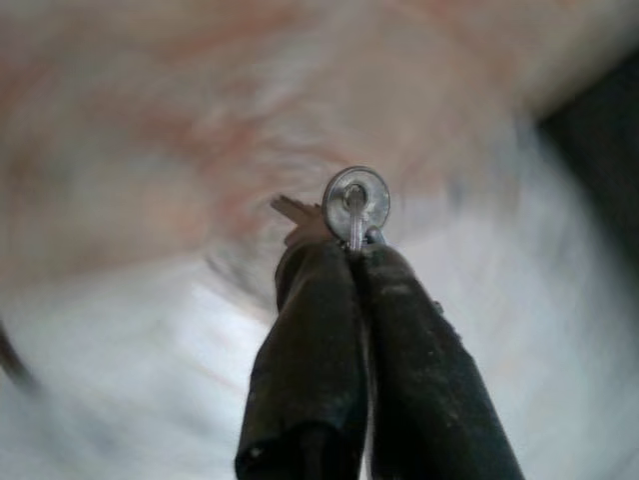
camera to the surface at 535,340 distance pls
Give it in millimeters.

around 882 mm

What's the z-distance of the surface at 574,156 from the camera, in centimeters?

around 81.2 cm

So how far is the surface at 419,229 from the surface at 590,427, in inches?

around 23.4 in

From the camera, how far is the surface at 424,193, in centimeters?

around 76.5 cm

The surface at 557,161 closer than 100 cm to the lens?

yes

